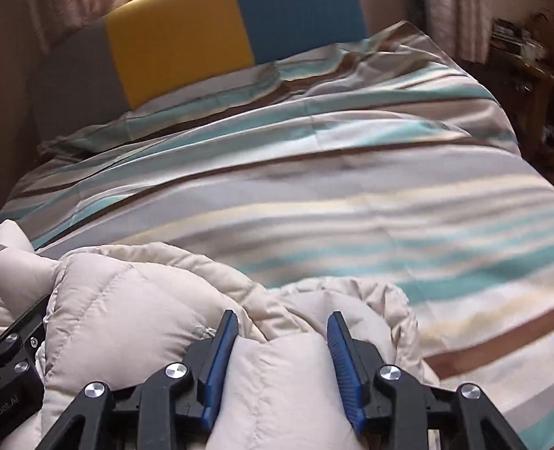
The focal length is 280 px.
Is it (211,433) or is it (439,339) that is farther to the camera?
(439,339)

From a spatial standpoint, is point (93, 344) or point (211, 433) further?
point (93, 344)

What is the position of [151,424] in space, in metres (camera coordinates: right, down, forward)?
(-0.031, 0.047, 0.050)

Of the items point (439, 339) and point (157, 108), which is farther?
point (157, 108)

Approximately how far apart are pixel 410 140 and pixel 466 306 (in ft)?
0.64

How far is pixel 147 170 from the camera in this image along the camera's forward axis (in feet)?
1.36

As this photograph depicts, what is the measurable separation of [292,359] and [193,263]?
8.5cm

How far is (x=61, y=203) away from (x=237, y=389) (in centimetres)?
54.0

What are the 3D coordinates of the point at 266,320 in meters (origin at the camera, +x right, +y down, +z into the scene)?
(-0.005, 0.046, 0.129)

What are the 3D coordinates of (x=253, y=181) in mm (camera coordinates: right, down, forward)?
(-21, -40, 251)

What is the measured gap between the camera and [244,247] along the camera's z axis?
8.01 inches

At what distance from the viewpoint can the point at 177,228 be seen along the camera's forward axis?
232 mm

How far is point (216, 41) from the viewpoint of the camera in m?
0.65

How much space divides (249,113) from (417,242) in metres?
0.42

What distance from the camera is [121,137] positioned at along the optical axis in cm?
65.2

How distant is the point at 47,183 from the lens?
53.3cm

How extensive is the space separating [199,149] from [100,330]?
0.37 metres

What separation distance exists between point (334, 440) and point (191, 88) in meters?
0.80

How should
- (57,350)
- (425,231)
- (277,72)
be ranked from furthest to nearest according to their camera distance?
1. (277,72)
2. (425,231)
3. (57,350)

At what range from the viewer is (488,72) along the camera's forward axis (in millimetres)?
847

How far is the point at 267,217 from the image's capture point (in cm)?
21.6

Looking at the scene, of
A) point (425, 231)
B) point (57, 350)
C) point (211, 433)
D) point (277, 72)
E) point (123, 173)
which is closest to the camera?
point (211, 433)

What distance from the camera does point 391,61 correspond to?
559mm
